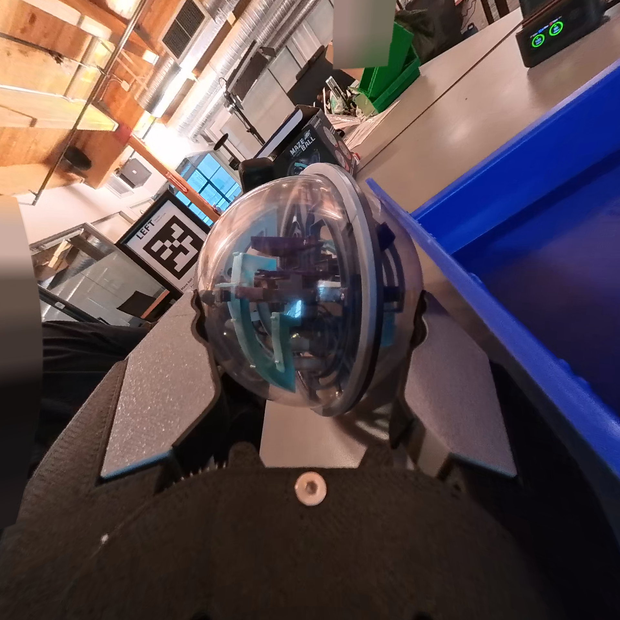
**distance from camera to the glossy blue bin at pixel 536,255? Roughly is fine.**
0.18m from the camera.

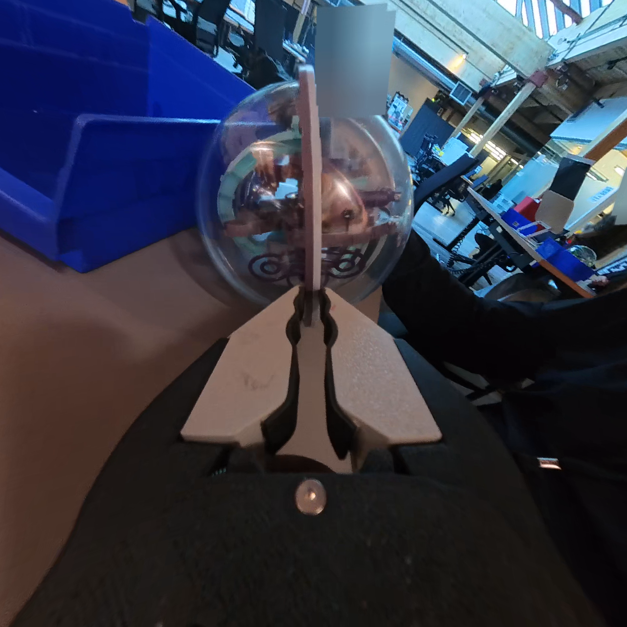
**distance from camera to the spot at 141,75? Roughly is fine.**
0.33m from the camera.

